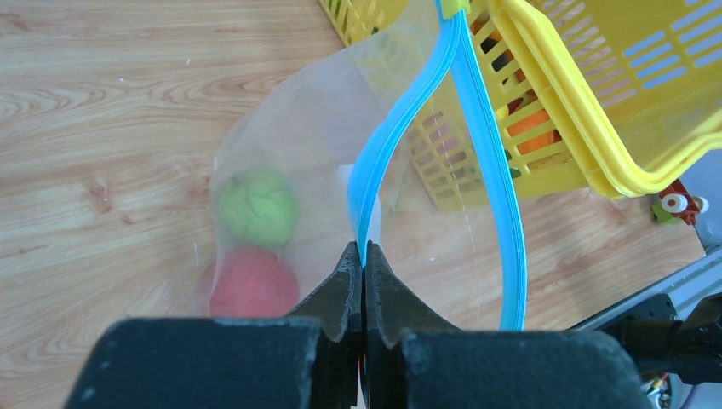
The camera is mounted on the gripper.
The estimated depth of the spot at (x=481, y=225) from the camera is 0.452 m.
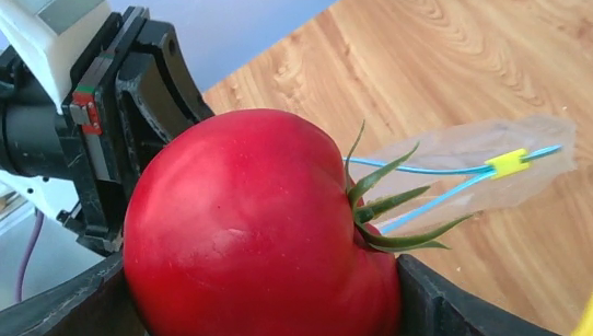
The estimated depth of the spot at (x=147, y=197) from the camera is 0.113 m.
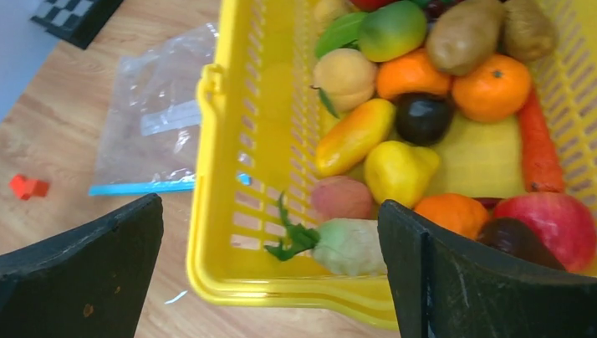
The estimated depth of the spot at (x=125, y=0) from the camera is 0.713 m.
